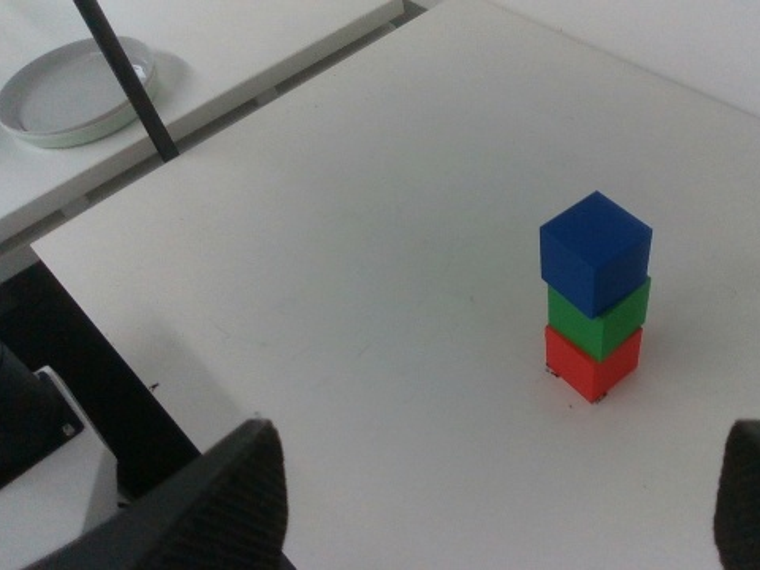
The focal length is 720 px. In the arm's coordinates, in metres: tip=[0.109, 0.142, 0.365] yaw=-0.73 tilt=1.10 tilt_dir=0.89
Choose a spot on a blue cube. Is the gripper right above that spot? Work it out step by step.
Blue cube: pixel (594, 239)
Where the gripper would land: below the picture
Offset right in the picture ≈ 0.054 m
Offset up in the picture ≈ 0.254 m
Picture right, in the arm's axes = (cos(yaw), sin(yaw)) = (cos(-0.73), sin(-0.73)) = (0.745, -0.667)
Picture up, in the arm's axes = (-sin(yaw), cos(yaw)) = (0.667, 0.745)
Move = offset right * picture right + offset up * picture up = 0.054 * (0.745, -0.667) + 0.254 * (0.667, 0.745) = (0.210, 0.153) m
Target = tip + move = (0.109, 0.142) + (0.210, 0.153) = (0.319, 0.295) m
Distance to move = sqrt(0.210^2 + 0.153^2) = 0.260 m
Lined up (within 0.02 m)? 0.260 >= 0.02, so no
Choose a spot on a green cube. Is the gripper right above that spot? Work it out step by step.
Green cube: pixel (597, 334)
Where the gripper would land: below the picture
Offset right in the picture ≈ 0.058 m
Offset up in the picture ≈ 0.235 m
Picture right, in the arm's axes = (cos(yaw), sin(yaw)) = (cos(-0.73), sin(-0.73)) = (0.745, -0.667)
Picture up, in the arm's axes = (-sin(yaw), cos(yaw)) = (0.667, 0.745)
Move = offset right * picture right + offset up * picture up = 0.058 * (0.745, -0.667) + 0.235 * (0.667, 0.745) = (0.200, 0.136) m
Target = tip + move = (0.109, 0.142) + (0.200, 0.136) = (0.309, 0.278) m
Distance to move = sqrt(0.200^2 + 0.136^2) = 0.242 m
Lined up (within 0.02 m)? 0.242 >= 0.02, so no
